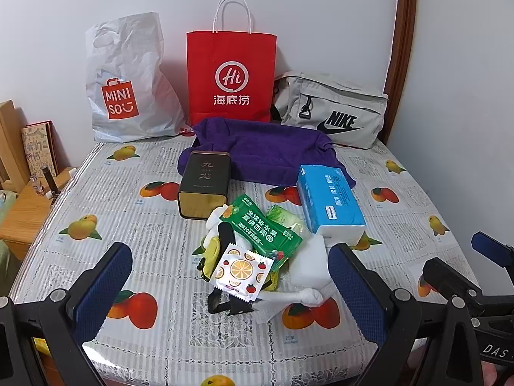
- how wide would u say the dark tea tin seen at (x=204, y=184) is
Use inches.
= 3
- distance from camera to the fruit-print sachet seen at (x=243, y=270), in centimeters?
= 28
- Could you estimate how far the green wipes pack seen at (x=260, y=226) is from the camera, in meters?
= 0.32
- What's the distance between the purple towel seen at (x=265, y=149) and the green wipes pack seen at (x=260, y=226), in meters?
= 0.30
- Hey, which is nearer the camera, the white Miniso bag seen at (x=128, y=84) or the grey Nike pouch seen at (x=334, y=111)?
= white Miniso bag
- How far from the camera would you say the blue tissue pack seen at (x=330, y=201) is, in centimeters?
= 36
